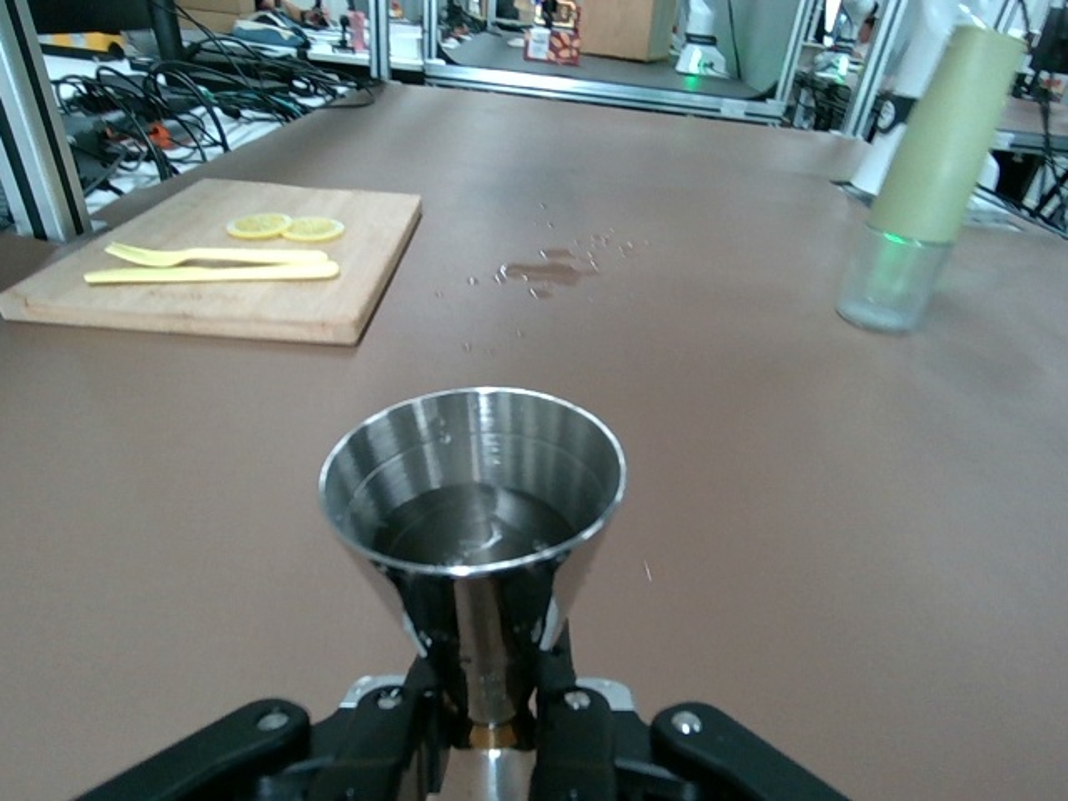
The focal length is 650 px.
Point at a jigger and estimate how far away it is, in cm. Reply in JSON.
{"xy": [476, 496], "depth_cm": 13.0}
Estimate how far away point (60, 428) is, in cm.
35.1
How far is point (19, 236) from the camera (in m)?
0.547
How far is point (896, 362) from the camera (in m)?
0.533
